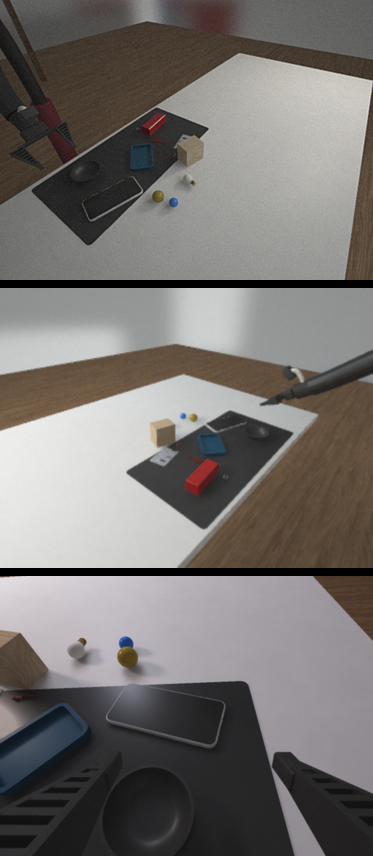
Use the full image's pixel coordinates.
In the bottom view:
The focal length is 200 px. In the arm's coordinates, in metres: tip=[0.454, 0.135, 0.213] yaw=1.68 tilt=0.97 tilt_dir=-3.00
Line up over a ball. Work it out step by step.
Ball: at (127, 657)
Spot straight below the gripper: (197, 808)
Error right in the picture ≈ -0.106 m
Error up in the picture ≈ 0.224 m
Picture right, in the arm's axes = (cos(yaw), sin(yaw)) = (cos(1.68), sin(1.68)) = (-0.109, 0.994)
Picture up, in the arm's axes = (-sin(yaw), cos(yaw)) = (-0.994, -0.109)
Move = error right × picture right + error up × picture up = -0.106 × (-0.109, 0.994) + 0.224 × (-0.994, -0.109) = (-0.211, -0.130) m
Target = tip + move = (0.454, 0.135) + (-0.211, -0.130) = (0.243, 0.005) m
Length of the move = √((-0.211)² + (-0.130)²) = 0.248 m
Lined up before moving (within 0.02 m)? 0.248 ≥ 0.02, so no
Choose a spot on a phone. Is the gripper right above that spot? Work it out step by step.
Phone: at (168, 715)
Spot straight below the gripper: (197, 808)
Error right in the picture ≈ -0.036 m
Error up in the picture ≈ 0.119 m
Picture right, in the arm's axes = (cos(yaw), sin(yaw)) = (cos(1.68), sin(1.68)) = (-0.109, 0.994)
Picture up, in the arm's axes = (-sin(yaw), cos(yaw)) = (-0.994, -0.109)
Move = error right × picture right + error up × picture up = -0.036 × (-0.109, 0.994) + 0.119 × (-0.994, -0.109) = (-0.114, -0.049) m
Target = tip + move = (0.454, 0.135) + (-0.114, -0.049) = (0.340, 0.086) m
Length of the move = √((-0.114)² + (-0.049)²) = 0.124 m
Lined up (within 0.02 m)? 0.124 ≥ 0.02, so no
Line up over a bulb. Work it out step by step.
Bulb: at (77, 649)
Spot straight below the gripper: (197, 808)
Error right in the picture ≈ -0.204 m
Error up in the picture ≈ 0.259 m
Picture right, in the arm's axes = (cos(yaw), sin(yaw)) = (cos(1.68), sin(1.68)) = (-0.109, 0.994)
Picture up, in the arm's axes = (-sin(yaw), cos(yaw)) = (-0.994, -0.109)
Move = error right × picture right + error up × picture up = -0.204 × (-0.109, 0.994) + 0.259 × (-0.994, -0.109) = (-0.235, -0.231) m
Target = tip + move = (0.454, 0.135) + (-0.235, -0.231) = (0.219, -0.096) m
Length of the move = √((-0.235)² + (-0.231)²) = 0.330 m
Lined up before moving (within 0.02 m)? 0.330 ≥ 0.02, so no
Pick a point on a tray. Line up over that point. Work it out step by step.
Tray: at (39, 746)
Spot straight below the gripper: (197, 808)
Error right in the picture ≈ -0.204 m
Error up in the picture ≈ 0.077 m
Picture right, in the arm's axes = (cos(yaw), sin(yaw)) = (cos(1.68), sin(1.68)) = (-0.109, 0.994)
Picture up, in the arm's axes = (-sin(yaw), cos(yaw)) = (-0.994, -0.109)
Move = error right × picture right + error up × picture up = -0.204 × (-0.109, 0.994) + 0.077 × (-0.994, -0.109) = (-0.054, -0.211) m
Target = tip + move = (0.454, 0.135) + (-0.054, -0.211) = (0.400, -0.076) m
Length of the move = √((-0.054)² + (-0.211)²) = 0.218 m
Lined up before moving (within 0.02 m)? 0.218 ≥ 0.02, so no
